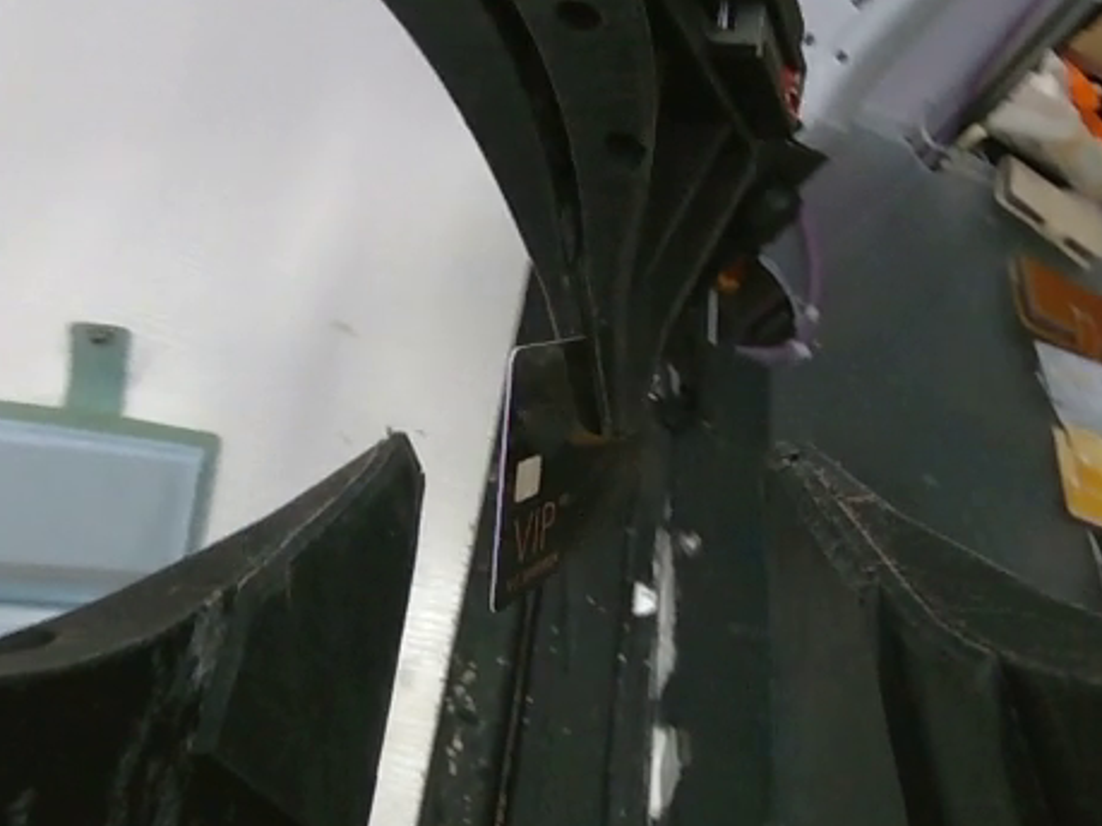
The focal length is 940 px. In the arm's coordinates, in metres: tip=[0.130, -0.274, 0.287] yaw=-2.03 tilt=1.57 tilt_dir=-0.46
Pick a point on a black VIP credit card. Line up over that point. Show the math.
Black VIP credit card: pixel (565, 479)
Going straight down, the gripper lands at: (488, 593)
Error right in the image: about 0.015 m
Error up in the image: about 0.031 m
Image right, in the arm's axes = (cos(yaw), sin(yaw)) = (cos(-2.03), sin(-2.03)) = (-0.443, -0.896)
Image up, in the arm's axes = (-sin(yaw), cos(yaw)) = (0.896, -0.443)
Move = error right * image right + error up * image up = 0.015 * (-0.443, -0.896) + 0.031 * (0.896, -0.443) = (0.021, -0.027) m
New position = tip + move = (0.130, -0.274) + (0.021, -0.027) = (0.151, -0.301) m
Distance to move = sqrt(0.021^2 + (-0.027)^2) = 0.034 m
Already lined up (within 0.02 m)? 0.034 >= 0.02, so no
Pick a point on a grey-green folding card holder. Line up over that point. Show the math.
Grey-green folding card holder: pixel (32, 507)
Going straight down, the gripper lands at: (488, 593)
Error right in the image: about -0.127 m
Error up in the image: about 0.099 m
Image right, in the arm's axes = (cos(yaw), sin(yaw)) = (cos(-2.03), sin(-2.03)) = (-0.443, -0.896)
Image up, in the arm's axes = (-sin(yaw), cos(yaw)) = (0.896, -0.443)
Move = error right * image right + error up * image up = -0.127 * (-0.443, -0.896) + 0.099 * (0.896, -0.443) = (0.145, 0.070) m
New position = tip + move = (0.130, -0.274) + (0.145, 0.070) = (0.275, -0.204) m
Distance to move = sqrt(0.145^2 + 0.070^2) = 0.161 m
Already lined up (within 0.02 m)? 0.161 >= 0.02, so no
